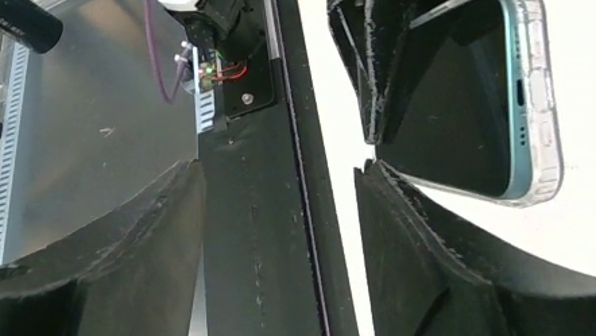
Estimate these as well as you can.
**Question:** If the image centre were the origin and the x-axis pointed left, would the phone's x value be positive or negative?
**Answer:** negative

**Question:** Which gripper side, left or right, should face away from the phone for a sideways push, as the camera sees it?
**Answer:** left

